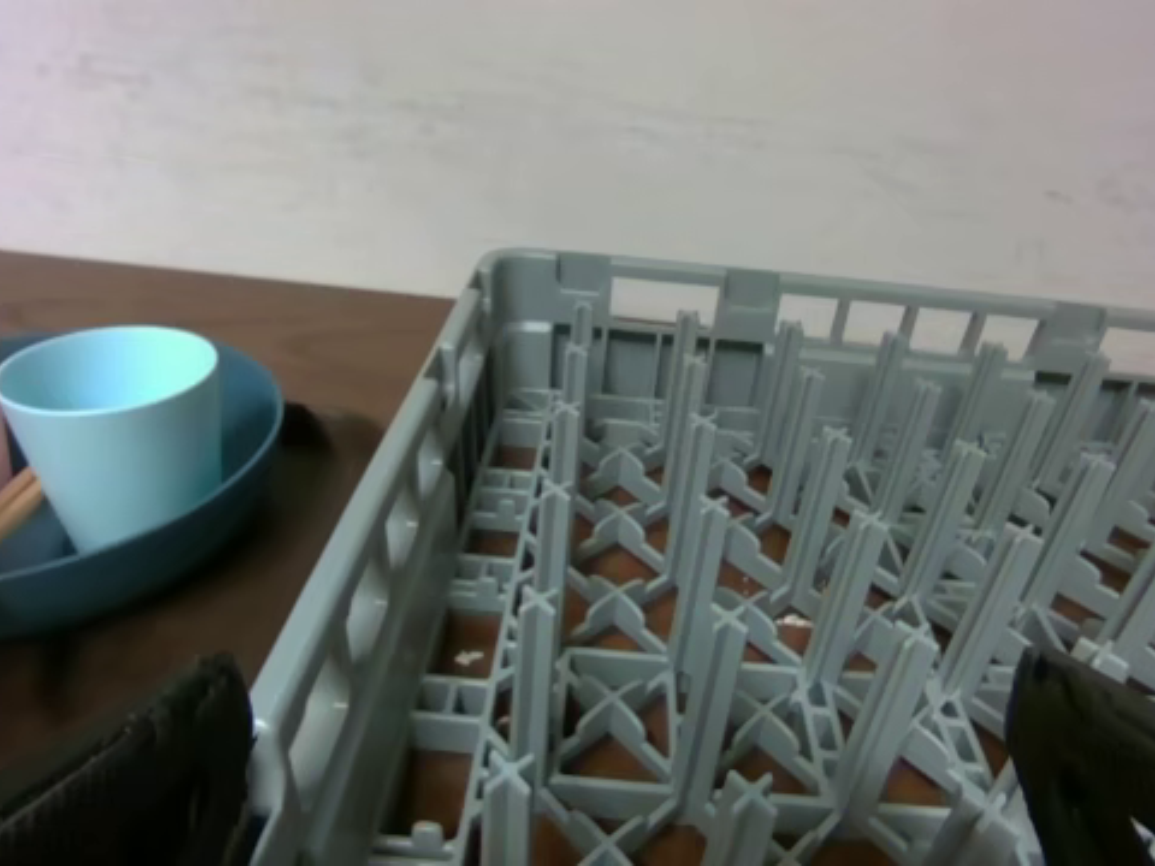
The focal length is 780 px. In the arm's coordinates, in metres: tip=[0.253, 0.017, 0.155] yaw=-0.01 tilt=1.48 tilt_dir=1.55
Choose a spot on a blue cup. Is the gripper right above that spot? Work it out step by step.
Blue cup: pixel (119, 424)
Spot straight below the gripper: below the picture
Gap right in the picture: about -0.174 m
Gap up in the picture: about 0.177 m
Picture right, in the arm's axes = (cos(yaw), sin(yaw)) = (cos(-0.01), sin(-0.01)) = (1.000, -0.010)
Picture up, in the arm's axes = (-sin(yaw), cos(yaw)) = (0.010, 1.000)
Move = gap right * picture right + gap up * picture up = -0.174 * (1.000, -0.010) + 0.177 * (0.010, 1.000) = (-0.172, 0.179) m
Target = tip + move = (0.253, 0.017) + (-0.172, 0.179) = (0.081, 0.196) m
Length of the move = sqrt((-0.172)^2 + 0.179^2) = 0.248 m
Lined up (within 0.02 m)? 0.248 >= 0.02, so no
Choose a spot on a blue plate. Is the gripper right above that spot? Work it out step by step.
Blue plate: pixel (44, 588)
Spot straight below the gripper: below the picture
Gap right in the picture: about -0.190 m
Gap up in the picture: about 0.140 m
Picture right, in the arm's axes = (cos(yaw), sin(yaw)) = (cos(-0.01), sin(-0.01)) = (1.000, -0.010)
Picture up, in the arm's axes = (-sin(yaw), cos(yaw)) = (0.010, 1.000)
Move = gap right * picture right + gap up * picture up = -0.190 * (1.000, -0.010) + 0.140 * (0.010, 1.000) = (-0.189, 0.142) m
Target = tip + move = (0.253, 0.017) + (-0.189, 0.142) = (0.064, 0.159) m
Length of the move = sqrt((-0.189)^2 + 0.142^2) = 0.236 m
Lined up (within 0.02 m)? 0.236 >= 0.02, so no
